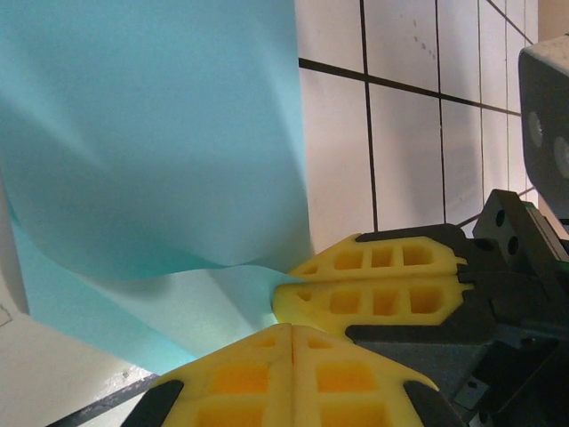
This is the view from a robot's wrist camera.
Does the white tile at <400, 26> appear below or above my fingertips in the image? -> above
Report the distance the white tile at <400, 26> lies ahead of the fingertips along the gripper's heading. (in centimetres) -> 17 cm
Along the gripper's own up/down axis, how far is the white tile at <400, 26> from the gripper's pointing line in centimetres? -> 8 cm up
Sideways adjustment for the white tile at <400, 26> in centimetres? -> 7 cm to the right
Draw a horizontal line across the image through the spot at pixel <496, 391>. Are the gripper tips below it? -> no
